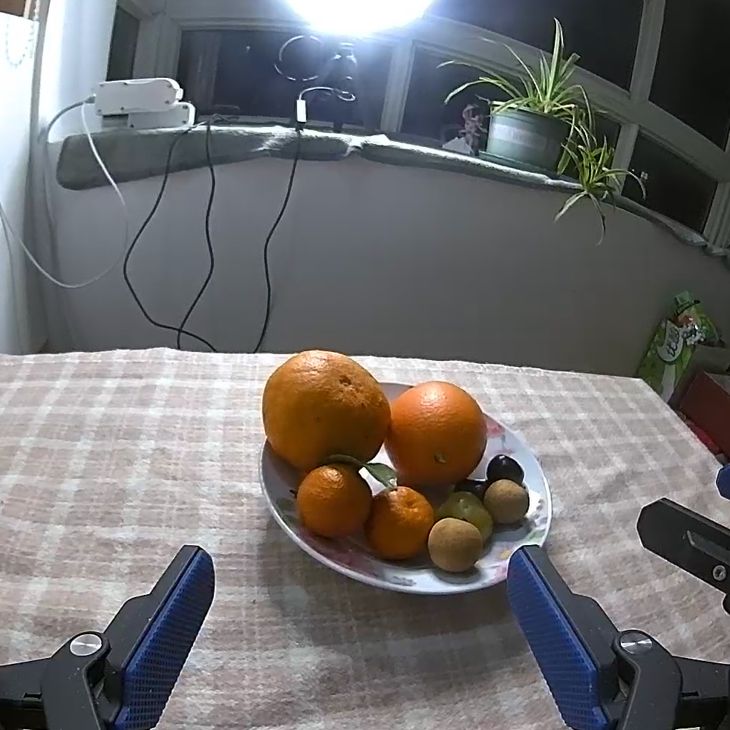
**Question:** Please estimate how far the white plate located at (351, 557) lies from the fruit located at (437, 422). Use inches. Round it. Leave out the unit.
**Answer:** 4

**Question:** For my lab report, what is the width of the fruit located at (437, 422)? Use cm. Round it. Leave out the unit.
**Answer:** 6

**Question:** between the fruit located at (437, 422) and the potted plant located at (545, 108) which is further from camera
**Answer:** potted plant

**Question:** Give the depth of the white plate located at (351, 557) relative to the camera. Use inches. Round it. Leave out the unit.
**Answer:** 9

